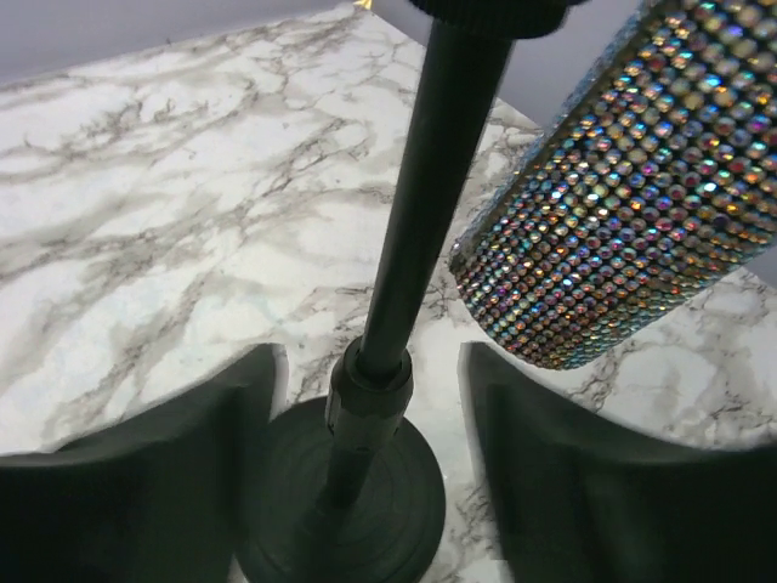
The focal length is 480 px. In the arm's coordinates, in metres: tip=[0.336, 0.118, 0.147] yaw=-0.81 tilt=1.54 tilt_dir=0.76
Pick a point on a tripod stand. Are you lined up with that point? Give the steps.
Tripod stand: pixel (344, 501)
Spot straight below the gripper: (357, 477)
Error right in the picture: about -0.006 m
Error up in the picture: about -0.015 m
Picture right, in the arm's axes = (cos(yaw), sin(yaw)) = (cos(-0.81), sin(-0.81)) = (0.689, -0.724)
Picture up, in the arm's axes = (-sin(yaw), cos(yaw)) = (0.724, 0.689)
Move = error right * picture right + error up * picture up = -0.006 * (0.689, -0.724) + (-0.015) * (0.724, 0.689) = (-0.015, -0.006) m
Goal = tip + move = (0.336, 0.118) + (-0.015, -0.006) = (0.321, 0.112) m
Distance to move = sqrt((-0.015)^2 + (-0.006)^2) = 0.016 m
Lined up (within 0.02 m)? 0.016 < 0.02, so yes
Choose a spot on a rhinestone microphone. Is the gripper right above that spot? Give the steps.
Rhinestone microphone: pixel (640, 199)
Spot straight below the gripper: (357, 477)
Error right in the picture: about 0.030 m
Error up in the picture: about -0.029 m (as if seen from straight overhead; perspective puts the point's pixel above the landing spot)
Picture right, in the arm's axes = (cos(yaw), sin(yaw)) = (cos(-0.81), sin(-0.81)) = (0.689, -0.724)
Picture up, in the arm's axes = (-sin(yaw), cos(yaw)) = (0.724, 0.689)
Move = error right * picture right + error up * picture up = 0.030 * (0.689, -0.724) + (-0.029) * (0.724, 0.689) = (0.000, -0.042) m
Goal = tip + move = (0.336, 0.118) + (0.000, -0.042) = (0.336, 0.076) m
Distance to move = sqrt(0.000^2 + (-0.042)^2) = 0.042 m
Lined up (within 0.02 m)? 0.042 >= 0.02, so no
